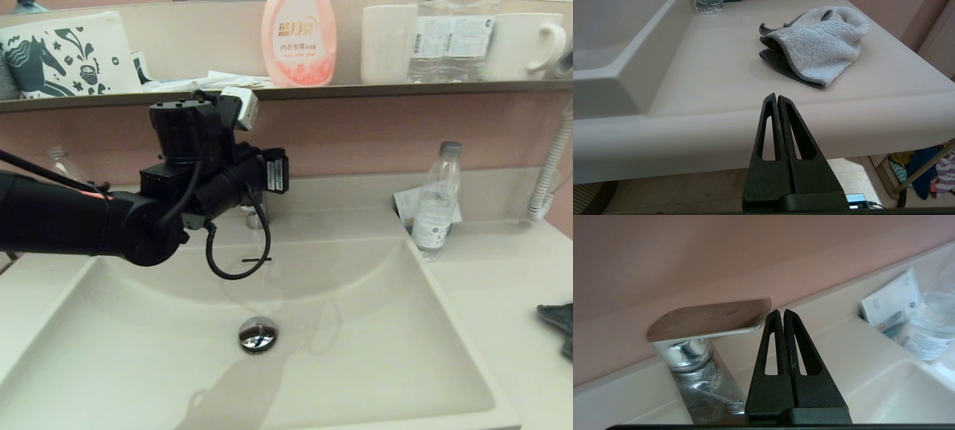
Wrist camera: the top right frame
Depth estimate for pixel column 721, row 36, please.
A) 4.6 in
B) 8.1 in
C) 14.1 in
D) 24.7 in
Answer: C) 14.1 in
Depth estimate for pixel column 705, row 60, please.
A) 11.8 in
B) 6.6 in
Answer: A) 11.8 in
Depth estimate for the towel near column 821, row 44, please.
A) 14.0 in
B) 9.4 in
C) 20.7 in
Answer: B) 9.4 in
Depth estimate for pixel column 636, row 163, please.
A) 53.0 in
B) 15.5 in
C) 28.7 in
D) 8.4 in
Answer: D) 8.4 in
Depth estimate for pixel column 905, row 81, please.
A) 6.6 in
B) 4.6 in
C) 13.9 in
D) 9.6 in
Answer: D) 9.6 in
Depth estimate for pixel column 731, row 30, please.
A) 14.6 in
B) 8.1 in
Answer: A) 14.6 in
